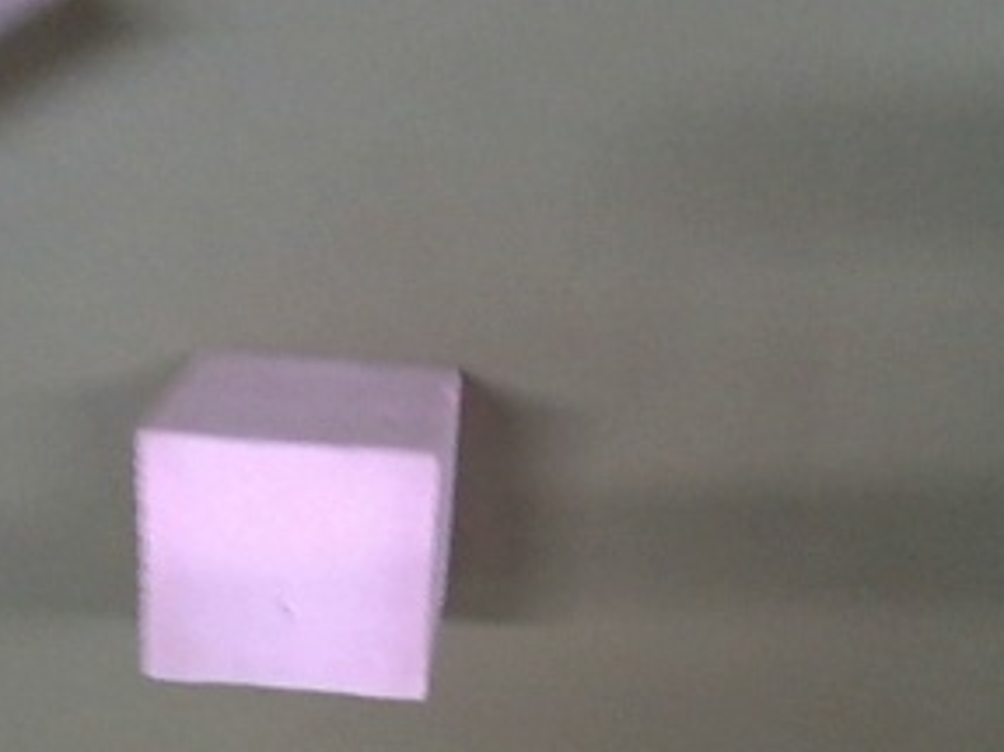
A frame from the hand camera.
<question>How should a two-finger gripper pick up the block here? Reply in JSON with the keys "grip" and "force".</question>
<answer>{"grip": "close the fingers on two opposite flat sides", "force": "gentle but firm"}</answer>
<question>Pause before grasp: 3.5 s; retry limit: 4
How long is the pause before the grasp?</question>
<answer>3.5 seconds</answer>
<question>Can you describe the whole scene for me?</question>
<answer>A pale pink cube sits on a plain grey-brown surface, towards the lower left of the view. Soft shadows fall across the surface, and part of a blurry pinkish object shows in the top left corner. The rest of the surface looks empty.</answer>
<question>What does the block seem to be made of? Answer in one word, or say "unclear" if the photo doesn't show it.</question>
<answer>Unclear</answer>
<question>How wide is the pink block at (x=299, y=522) where the fingers would close on it? Reply in plain English.</question>
<answer>The pink block at (x=299, y=522): about 2.6 in.</answer>
